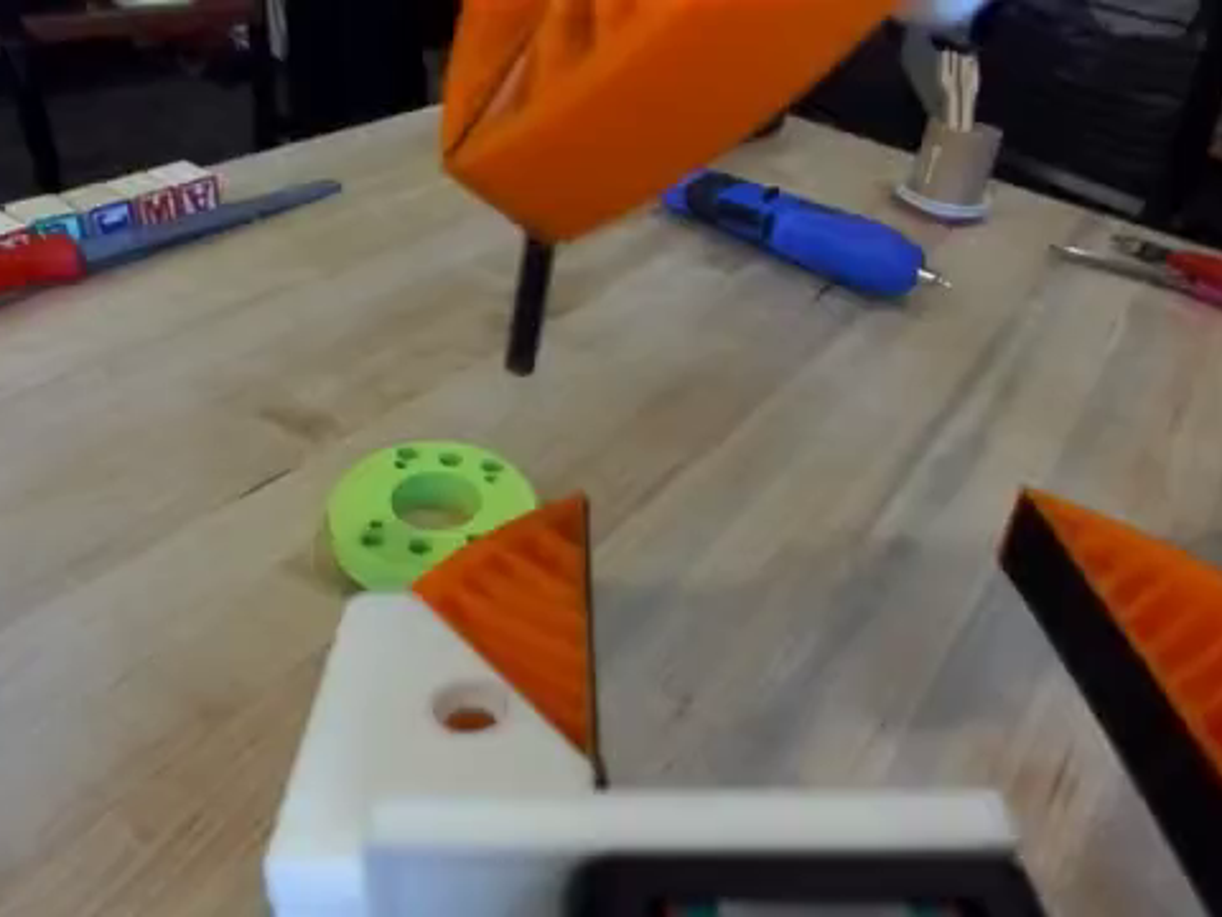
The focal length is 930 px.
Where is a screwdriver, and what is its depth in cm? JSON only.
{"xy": [818, 238], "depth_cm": 63.4}
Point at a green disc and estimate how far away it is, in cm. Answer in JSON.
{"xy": [428, 495], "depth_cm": 41.4}
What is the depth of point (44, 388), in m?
0.458
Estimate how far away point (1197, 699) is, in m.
0.121
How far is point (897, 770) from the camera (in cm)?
33.7
